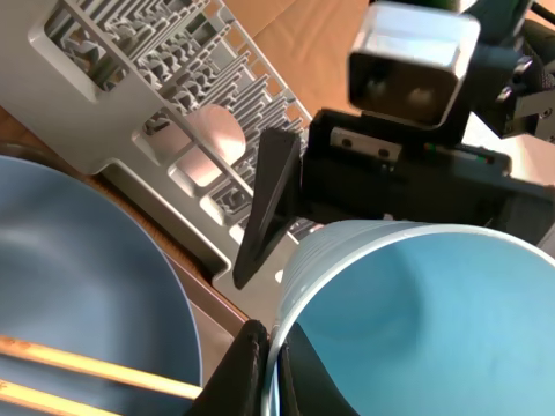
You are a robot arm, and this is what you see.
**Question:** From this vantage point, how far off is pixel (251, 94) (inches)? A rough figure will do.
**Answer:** 25 inches.

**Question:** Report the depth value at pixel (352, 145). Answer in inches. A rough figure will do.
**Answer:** 8 inches.

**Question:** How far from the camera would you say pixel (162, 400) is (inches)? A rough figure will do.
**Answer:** 9 inches.

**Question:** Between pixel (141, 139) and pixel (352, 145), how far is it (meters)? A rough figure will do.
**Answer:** 0.19 meters.

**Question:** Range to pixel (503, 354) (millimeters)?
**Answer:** 105 millimeters.

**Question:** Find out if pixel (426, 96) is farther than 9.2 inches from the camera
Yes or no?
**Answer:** No.

